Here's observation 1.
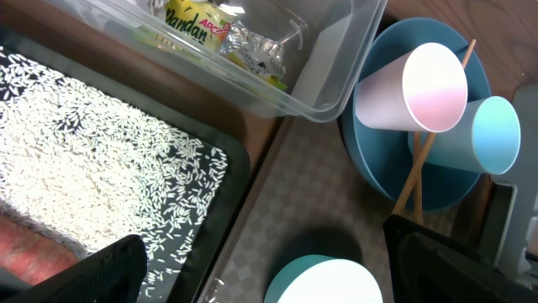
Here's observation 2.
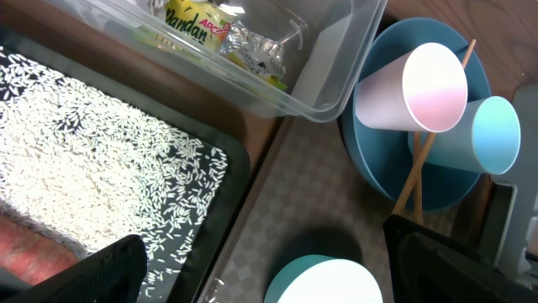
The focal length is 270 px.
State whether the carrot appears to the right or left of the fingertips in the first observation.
Left
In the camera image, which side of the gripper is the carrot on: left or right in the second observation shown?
Left
